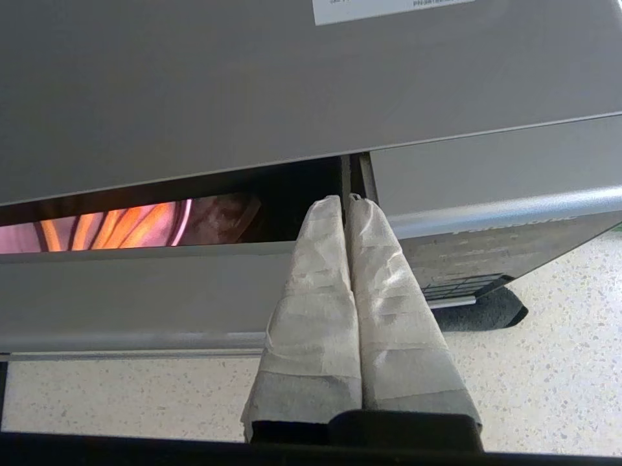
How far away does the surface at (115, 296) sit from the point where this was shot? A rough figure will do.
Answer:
6 inches
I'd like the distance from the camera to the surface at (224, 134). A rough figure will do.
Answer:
6 inches
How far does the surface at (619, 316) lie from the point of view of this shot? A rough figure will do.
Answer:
15 inches
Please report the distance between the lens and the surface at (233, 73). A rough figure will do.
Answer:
7 inches
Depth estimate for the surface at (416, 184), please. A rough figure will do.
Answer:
5 inches
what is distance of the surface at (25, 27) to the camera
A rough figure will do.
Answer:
7 inches
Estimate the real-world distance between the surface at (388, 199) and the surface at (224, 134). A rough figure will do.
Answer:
3 inches
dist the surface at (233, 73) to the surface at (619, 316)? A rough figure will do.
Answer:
16 inches
